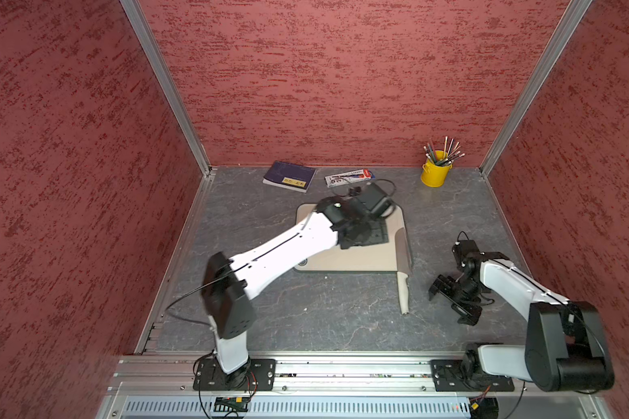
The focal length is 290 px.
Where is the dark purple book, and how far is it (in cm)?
(292, 177), 118.4 cm
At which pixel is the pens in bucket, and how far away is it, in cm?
(451, 151), 110.6 cm
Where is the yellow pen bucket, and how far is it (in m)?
(434, 176), 1.129 m
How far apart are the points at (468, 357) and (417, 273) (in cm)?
29.7
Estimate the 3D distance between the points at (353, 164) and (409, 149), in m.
0.244
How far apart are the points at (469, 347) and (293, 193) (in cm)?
76.8
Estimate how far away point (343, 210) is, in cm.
54.2
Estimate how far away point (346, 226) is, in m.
0.530
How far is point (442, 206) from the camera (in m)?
1.118
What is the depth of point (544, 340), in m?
0.437
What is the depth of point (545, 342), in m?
0.432
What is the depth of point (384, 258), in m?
0.963
